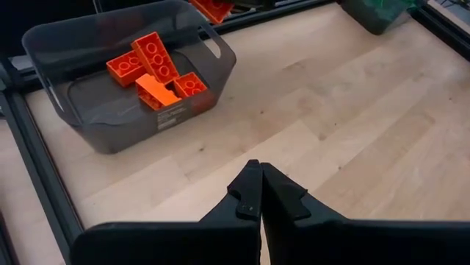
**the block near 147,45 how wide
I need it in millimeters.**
About 38 mm

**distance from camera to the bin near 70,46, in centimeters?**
About 28.7 cm

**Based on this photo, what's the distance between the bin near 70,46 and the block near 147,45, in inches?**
About 3.5 in

